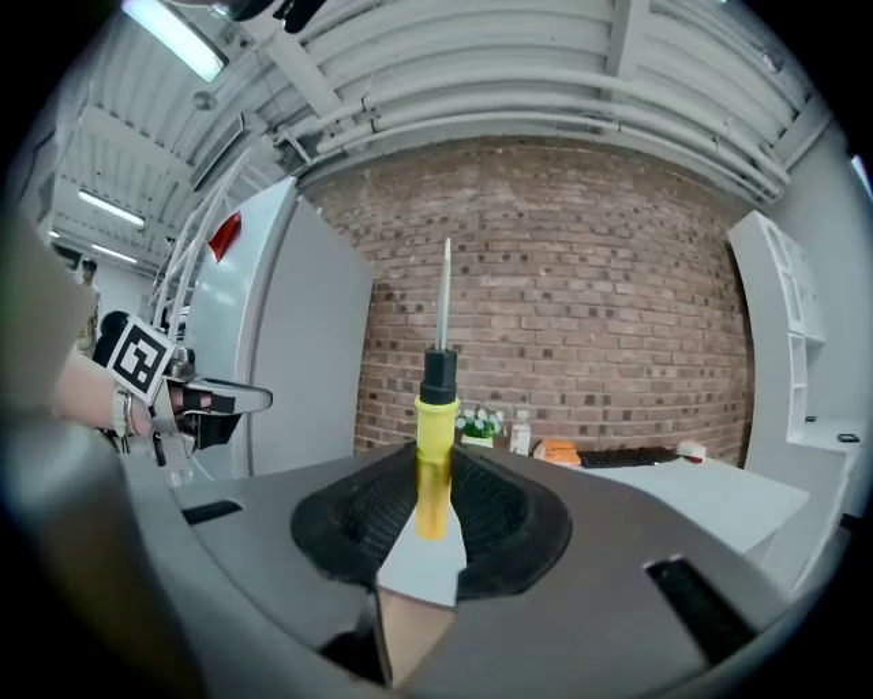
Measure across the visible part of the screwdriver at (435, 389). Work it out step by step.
Real span ≈ 1.8 cm
Endpoints: (420, 390), (456, 389)
Span in pixels = √((456 − 420)² + (390 − 389)²) = 36 px
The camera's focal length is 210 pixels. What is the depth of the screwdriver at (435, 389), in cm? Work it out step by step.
Depth = focal length × real span / span in pixels = 210 × 1.8 / 36 = 10.5 cm
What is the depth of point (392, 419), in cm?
88.7
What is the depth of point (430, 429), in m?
0.10
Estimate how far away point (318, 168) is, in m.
1.29
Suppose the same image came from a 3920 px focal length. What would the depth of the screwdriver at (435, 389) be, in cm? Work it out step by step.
Depth = focal length × real span / span in pixels = 3920 × 1.8 / 36 = 196.0 cm
